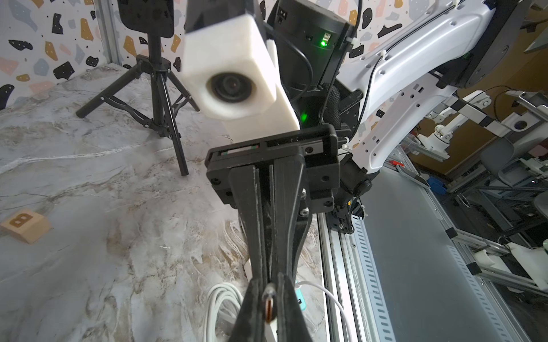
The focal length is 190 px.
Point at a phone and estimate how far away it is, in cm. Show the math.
Position in the image: (408, 173)
Endpoints: (396, 167), (429, 186)
Size in the image = sqrt((429 - 396)^2 + (186 - 167)^2) = 38 px
Actual size ≈ 16.4 cm
Depth = focal length * actual size / size in the image = 190 * 16.4 / 38 = 82.0 cm
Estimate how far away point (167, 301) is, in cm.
28.4
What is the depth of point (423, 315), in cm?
42.7
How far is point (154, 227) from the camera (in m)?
0.342
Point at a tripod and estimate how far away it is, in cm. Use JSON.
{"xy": [155, 65], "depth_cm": 37.8}
